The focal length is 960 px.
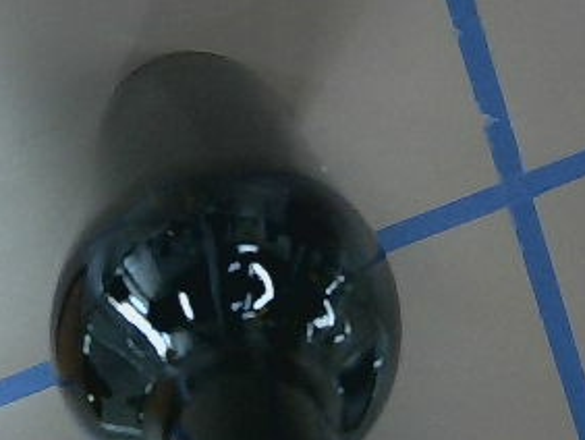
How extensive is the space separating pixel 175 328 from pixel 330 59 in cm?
17.9

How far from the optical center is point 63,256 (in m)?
0.346

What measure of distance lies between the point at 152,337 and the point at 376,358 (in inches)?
1.77

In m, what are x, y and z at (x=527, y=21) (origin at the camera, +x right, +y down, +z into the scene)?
(0.083, -0.070, 0.341)

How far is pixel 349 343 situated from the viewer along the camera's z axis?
18.6 centimetres

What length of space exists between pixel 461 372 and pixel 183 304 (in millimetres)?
230

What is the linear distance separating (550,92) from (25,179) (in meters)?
0.190

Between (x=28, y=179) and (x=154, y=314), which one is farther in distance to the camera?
(x=28, y=179)

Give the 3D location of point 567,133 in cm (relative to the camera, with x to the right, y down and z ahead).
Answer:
(10.0, -3.2, 35.8)

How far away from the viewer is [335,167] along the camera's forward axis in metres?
0.349

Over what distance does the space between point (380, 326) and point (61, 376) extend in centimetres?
6.4

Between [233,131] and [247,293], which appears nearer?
[247,293]

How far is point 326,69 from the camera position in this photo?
0.336 metres

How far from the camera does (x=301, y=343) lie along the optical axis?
17.6 centimetres

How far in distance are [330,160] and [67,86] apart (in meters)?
0.097

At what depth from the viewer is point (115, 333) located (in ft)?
0.595

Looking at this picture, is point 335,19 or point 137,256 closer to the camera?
point 137,256

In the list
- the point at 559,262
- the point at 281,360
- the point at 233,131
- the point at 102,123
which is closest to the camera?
the point at 281,360

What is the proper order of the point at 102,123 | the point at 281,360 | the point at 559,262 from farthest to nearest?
the point at 559,262
the point at 102,123
the point at 281,360

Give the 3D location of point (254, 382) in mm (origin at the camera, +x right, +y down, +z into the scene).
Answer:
(-6, 27, 161)

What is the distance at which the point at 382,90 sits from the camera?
0.342 metres

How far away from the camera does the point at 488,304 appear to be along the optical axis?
14.86 inches

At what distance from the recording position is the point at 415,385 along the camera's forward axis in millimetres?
385
